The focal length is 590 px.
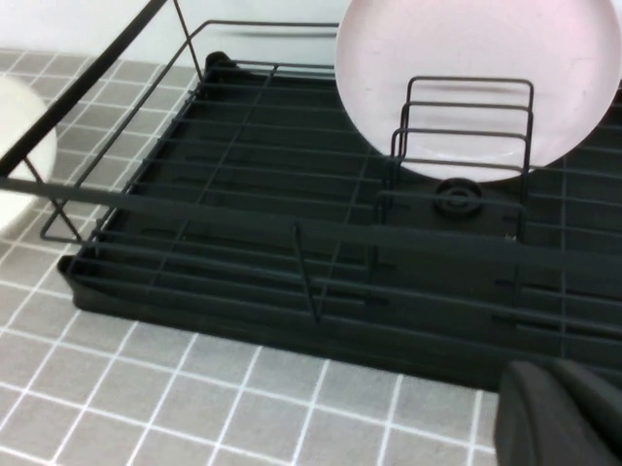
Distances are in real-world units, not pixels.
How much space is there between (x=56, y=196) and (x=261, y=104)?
0.320 m

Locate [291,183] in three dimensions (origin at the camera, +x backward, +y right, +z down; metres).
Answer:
(-0.563, -0.018, -0.060)

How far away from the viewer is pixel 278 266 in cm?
49.3

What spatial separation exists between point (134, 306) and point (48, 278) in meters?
0.116

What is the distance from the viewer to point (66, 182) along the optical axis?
25.50 inches

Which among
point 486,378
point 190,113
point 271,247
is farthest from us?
point 190,113

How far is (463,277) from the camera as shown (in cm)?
45.6

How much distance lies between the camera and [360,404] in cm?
41.2

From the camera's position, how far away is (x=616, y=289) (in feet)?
1.406

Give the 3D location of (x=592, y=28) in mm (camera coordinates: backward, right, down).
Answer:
(-433, 206, -159)

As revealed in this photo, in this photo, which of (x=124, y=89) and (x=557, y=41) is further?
(x=124, y=89)

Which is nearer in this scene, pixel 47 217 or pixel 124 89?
pixel 47 217

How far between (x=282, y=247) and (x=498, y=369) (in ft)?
0.662

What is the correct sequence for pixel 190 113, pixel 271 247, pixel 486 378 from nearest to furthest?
pixel 486 378 < pixel 271 247 < pixel 190 113

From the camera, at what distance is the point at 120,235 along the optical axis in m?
0.538

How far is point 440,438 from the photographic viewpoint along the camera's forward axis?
388 mm

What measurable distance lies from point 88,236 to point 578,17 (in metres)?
0.449

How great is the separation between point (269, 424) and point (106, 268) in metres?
0.203

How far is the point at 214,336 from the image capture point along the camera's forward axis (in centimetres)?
46.7

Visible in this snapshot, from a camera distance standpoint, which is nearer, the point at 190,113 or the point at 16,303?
the point at 16,303

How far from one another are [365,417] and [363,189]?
0.218 metres

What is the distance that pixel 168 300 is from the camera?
473 mm

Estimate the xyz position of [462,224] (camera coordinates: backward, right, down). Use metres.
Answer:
(-0.496, 0.128, -0.018)
